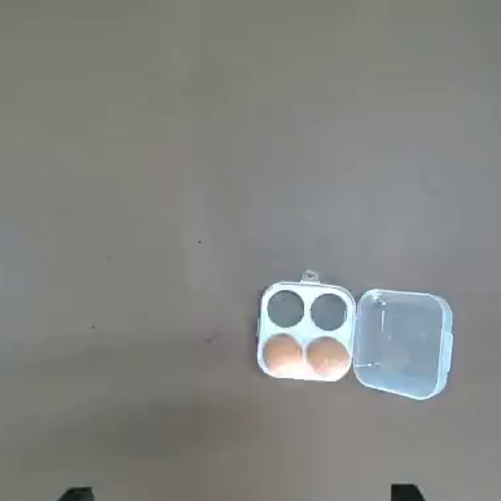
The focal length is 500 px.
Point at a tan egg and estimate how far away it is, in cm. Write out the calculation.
Pixel: (329, 356)
Edges: (312, 342), (345, 374)
Size in the image = √((345 − 312)² + (374 − 342)²) = 46 px
Actual size ≈ 4.8 cm
Depth = focal length × actual size / size in the image = 500 × 4.8 / 46 = 52.2 cm
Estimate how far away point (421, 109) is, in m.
0.561
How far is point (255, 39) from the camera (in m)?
0.557
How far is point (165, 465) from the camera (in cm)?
58.3
